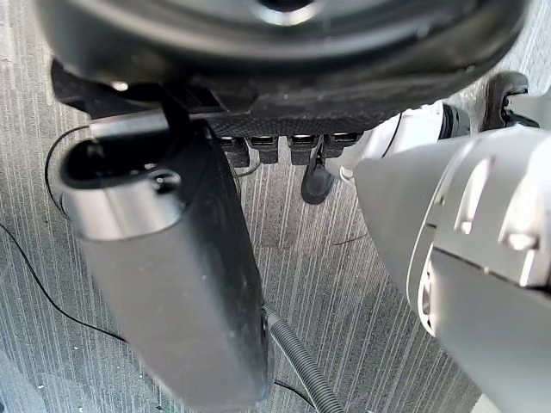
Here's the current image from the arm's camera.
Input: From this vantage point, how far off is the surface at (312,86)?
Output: Roughly 5.0 cm.
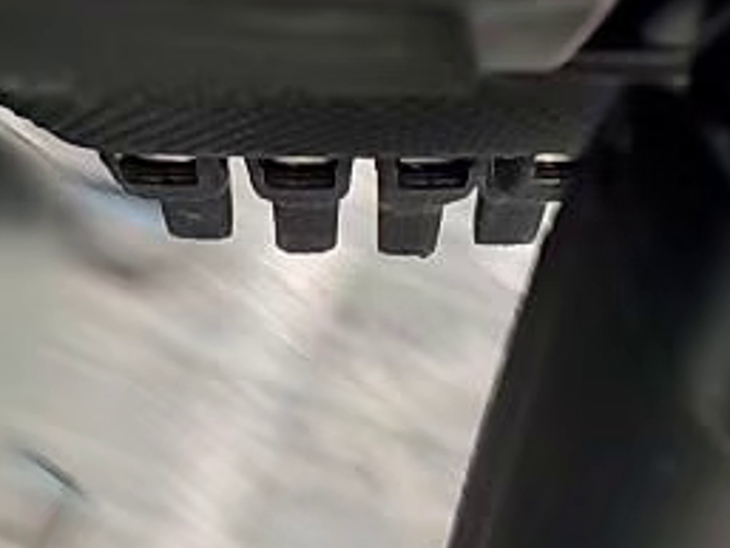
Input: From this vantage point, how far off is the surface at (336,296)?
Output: Roughly 66.7 cm.
